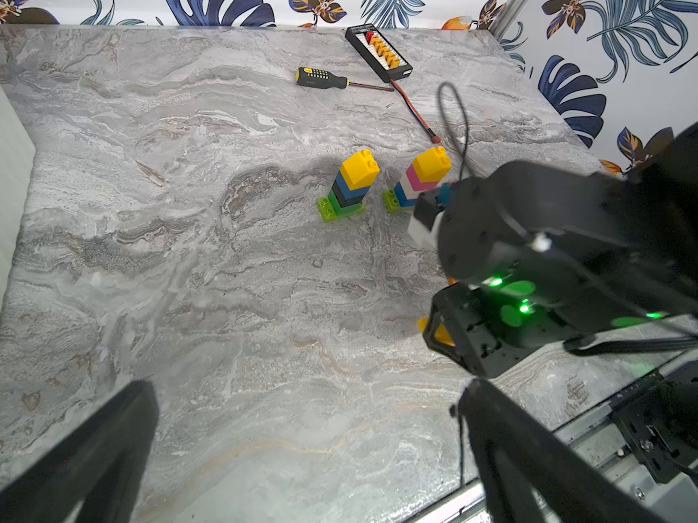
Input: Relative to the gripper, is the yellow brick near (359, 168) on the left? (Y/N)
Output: N
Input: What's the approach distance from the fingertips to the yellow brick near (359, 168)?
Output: About 312 mm
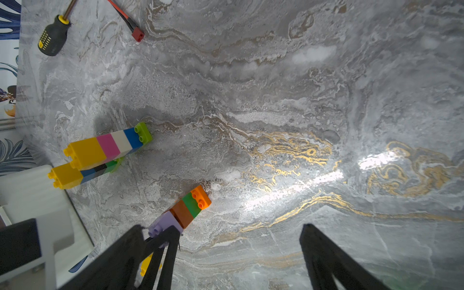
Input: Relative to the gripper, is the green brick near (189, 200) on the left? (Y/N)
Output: Y
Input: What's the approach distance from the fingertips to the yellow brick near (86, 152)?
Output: About 116 mm
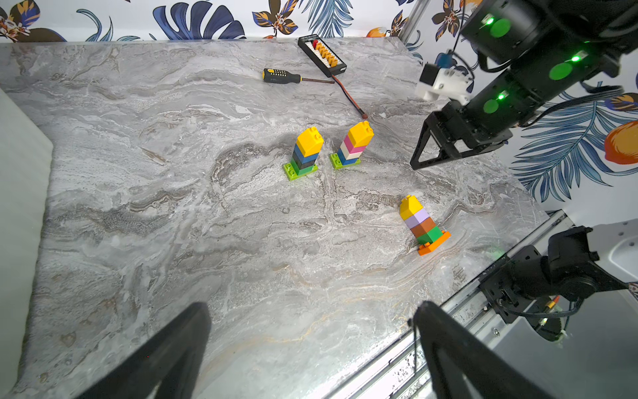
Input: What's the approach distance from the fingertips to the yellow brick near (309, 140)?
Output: About 301 mm
